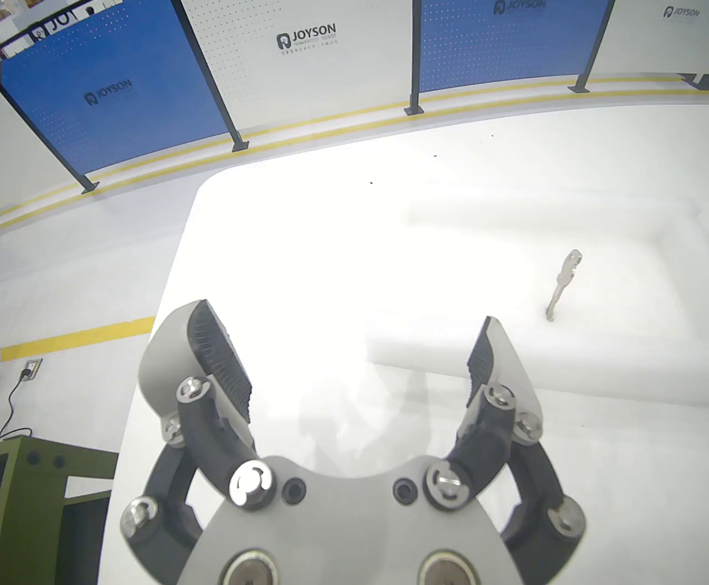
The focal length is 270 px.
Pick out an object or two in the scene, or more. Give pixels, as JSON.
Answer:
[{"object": "key", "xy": [564, 285]}]

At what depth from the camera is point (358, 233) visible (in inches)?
9.89

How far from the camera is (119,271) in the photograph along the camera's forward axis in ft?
5.089

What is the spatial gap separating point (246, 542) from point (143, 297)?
1.744 m

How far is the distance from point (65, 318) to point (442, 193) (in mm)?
2072

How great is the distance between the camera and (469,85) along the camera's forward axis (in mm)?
2074

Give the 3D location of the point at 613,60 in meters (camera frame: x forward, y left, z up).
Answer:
(1.865, -2.202, 2.017)

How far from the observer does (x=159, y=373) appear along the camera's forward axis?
0.087 m

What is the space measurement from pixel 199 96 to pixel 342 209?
2404 mm

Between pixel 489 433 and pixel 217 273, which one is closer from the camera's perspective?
pixel 489 433

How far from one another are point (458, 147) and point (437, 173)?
0.064 metres

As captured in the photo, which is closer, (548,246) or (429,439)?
(429,439)

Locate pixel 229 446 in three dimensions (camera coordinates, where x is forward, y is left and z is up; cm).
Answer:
(7.1, 3.3, -4.0)

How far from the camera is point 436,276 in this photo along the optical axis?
208 millimetres

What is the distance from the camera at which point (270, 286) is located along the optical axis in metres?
0.230

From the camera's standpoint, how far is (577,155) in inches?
11.35

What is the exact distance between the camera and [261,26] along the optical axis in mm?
1645

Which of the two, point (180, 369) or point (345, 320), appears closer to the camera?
point (180, 369)
